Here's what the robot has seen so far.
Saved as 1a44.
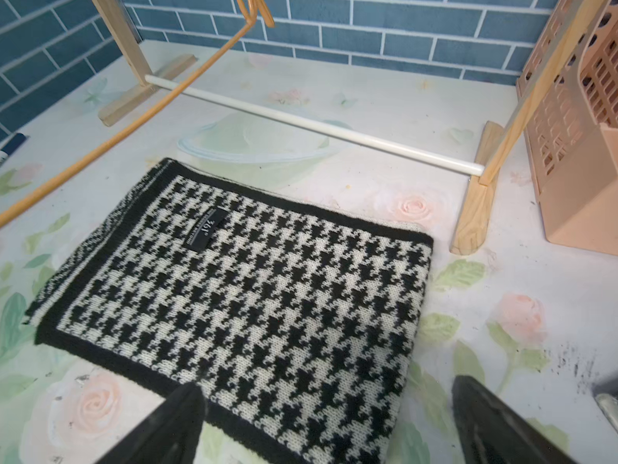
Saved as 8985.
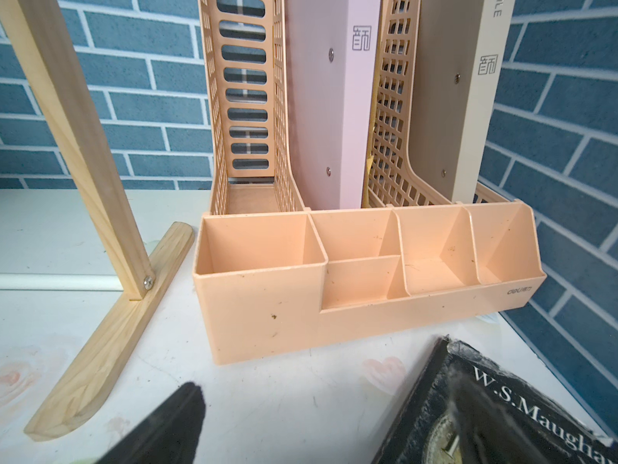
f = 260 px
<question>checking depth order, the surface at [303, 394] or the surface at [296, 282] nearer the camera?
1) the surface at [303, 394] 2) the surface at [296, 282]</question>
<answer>2) the surface at [296, 282]</answer>
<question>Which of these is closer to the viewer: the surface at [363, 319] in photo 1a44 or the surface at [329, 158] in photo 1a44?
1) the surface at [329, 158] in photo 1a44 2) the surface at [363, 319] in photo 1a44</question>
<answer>2) the surface at [363, 319] in photo 1a44</answer>
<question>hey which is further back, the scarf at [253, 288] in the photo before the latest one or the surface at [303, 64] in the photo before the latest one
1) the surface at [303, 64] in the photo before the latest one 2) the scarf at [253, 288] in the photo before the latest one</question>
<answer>1) the surface at [303, 64] in the photo before the latest one</answer>
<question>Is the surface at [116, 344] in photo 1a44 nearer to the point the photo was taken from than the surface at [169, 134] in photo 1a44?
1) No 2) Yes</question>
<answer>2) Yes</answer>
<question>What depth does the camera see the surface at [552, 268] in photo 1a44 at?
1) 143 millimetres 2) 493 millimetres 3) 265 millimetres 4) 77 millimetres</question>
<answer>3) 265 millimetres</answer>
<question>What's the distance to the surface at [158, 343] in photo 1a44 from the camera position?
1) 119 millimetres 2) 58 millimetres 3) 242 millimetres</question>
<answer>3) 242 millimetres</answer>
